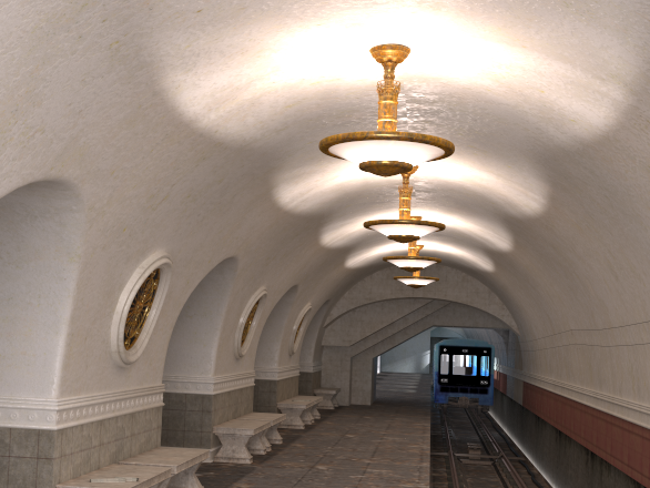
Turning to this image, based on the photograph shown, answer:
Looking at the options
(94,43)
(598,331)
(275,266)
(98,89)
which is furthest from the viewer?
(275,266)

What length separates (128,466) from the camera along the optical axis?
373 inches

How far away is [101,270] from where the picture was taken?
8.47 meters

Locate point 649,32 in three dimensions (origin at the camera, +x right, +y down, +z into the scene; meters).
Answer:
(1.81, -1.17, 5.61)

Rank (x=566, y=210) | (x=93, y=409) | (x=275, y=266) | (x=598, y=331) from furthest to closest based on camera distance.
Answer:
(x=275, y=266) > (x=598, y=331) > (x=566, y=210) > (x=93, y=409)

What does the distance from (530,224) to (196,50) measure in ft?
26.0

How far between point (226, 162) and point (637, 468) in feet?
20.8

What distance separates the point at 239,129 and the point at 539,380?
15.6 metres

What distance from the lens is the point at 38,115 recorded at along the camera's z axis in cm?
589

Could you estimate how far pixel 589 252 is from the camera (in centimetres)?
1189

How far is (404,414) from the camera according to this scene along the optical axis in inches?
1005

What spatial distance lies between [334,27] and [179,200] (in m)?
2.95

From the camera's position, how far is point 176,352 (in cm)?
1417

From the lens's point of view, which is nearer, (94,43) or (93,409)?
(94,43)

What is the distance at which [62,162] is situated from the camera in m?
6.62

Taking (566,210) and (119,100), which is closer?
(119,100)

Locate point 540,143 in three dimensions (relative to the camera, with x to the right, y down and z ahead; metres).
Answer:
(1.99, -0.92, 9.23)

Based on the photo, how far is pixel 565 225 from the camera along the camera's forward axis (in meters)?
11.9

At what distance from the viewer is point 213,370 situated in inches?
556

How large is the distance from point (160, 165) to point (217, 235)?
3.24m

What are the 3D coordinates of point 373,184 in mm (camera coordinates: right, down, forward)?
(650, -800, 13413)

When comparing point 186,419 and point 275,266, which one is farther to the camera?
point 275,266

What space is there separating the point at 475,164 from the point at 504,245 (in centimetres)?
588
